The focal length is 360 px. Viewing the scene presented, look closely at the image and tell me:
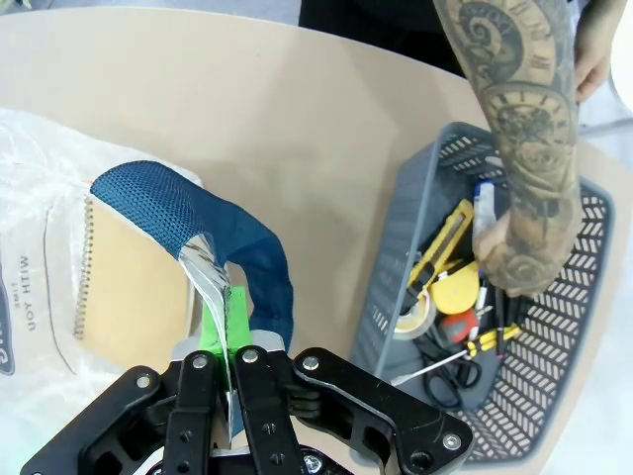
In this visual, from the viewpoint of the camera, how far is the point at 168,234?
12.7 centimetres

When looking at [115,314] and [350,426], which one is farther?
[115,314]

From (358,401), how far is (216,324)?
0.187ft

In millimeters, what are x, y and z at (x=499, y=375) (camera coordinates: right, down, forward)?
(213, 152, 362)

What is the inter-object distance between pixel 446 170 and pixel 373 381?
30.9 centimetres

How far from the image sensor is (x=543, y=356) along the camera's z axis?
305 millimetres

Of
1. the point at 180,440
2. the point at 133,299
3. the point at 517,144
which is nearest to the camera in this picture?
the point at 180,440

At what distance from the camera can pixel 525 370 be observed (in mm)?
326

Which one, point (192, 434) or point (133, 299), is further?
point (133, 299)

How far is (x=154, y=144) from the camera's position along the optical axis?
0.386 metres

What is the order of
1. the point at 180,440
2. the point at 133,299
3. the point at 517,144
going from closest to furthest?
the point at 180,440 → the point at 517,144 → the point at 133,299

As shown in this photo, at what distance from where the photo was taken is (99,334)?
292mm

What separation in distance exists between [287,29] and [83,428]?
0.426 metres

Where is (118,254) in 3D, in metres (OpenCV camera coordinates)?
(-0.176, 0.009, 0.285)

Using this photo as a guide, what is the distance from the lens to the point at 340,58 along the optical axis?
371 mm

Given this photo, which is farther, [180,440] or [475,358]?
[475,358]

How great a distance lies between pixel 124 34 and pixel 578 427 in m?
0.851

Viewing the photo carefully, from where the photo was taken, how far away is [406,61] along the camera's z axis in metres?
0.367

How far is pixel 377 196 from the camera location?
1.237 feet

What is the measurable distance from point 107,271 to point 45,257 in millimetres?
78

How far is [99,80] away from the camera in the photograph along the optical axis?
386 mm

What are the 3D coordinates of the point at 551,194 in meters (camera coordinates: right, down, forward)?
(0.163, -0.035, 0.212)

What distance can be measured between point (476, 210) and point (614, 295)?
0.262m
